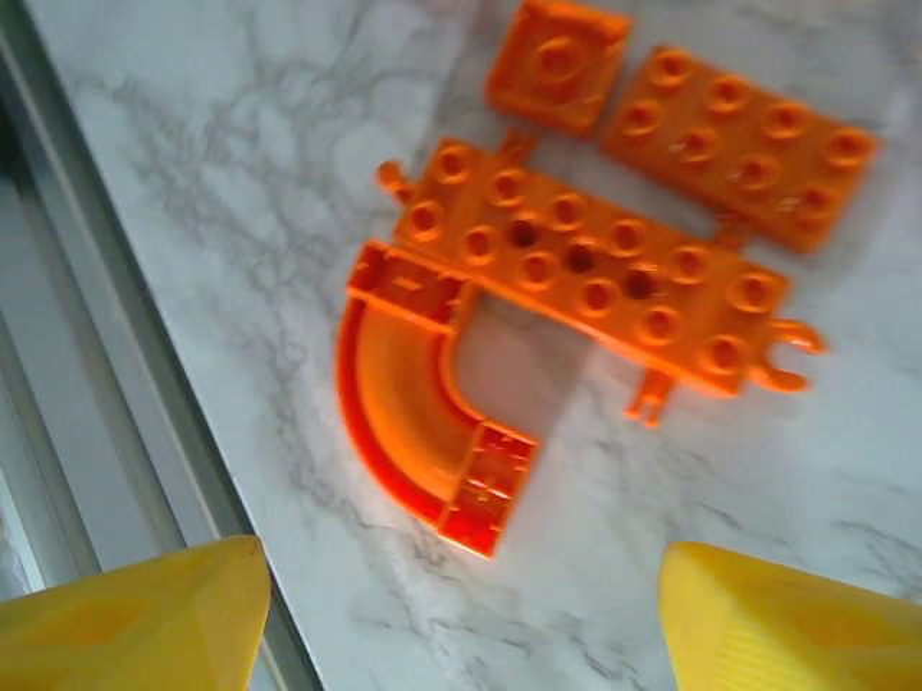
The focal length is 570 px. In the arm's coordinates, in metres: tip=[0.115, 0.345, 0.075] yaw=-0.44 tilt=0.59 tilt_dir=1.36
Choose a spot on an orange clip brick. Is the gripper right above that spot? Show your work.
Orange clip brick: pixel (751, 151)
Spot straight below the gripper: (494, 523)
Error right in the picture ≈ 0.066 m
Error up in the picture ≈ 0.093 m
Picture right, in the arm's axes = (cos(yaw), sin(yaw)) = (cos(-0.44), sin(-0.44)) = (0.905, -0.426)
Picture up, in the arm's axes = (-sin(yaw), cos(yaw)) = (0.426, 0.905)
Move = error right × picture right + error up × picture up = 0.066 × (0.905, -0.426) + 0.093 × (0.426, 0.905) = (0.099, 0.056) m
New position = tip + move = (0.115, 0.345) + (0.099, 0.056) = (0.214, 0.401) m
Length of the move = √(0.099² + 0.056²) = 0.114 m
Lined up (within 0.02 m)? 0.114 ≥ 0.02, so no
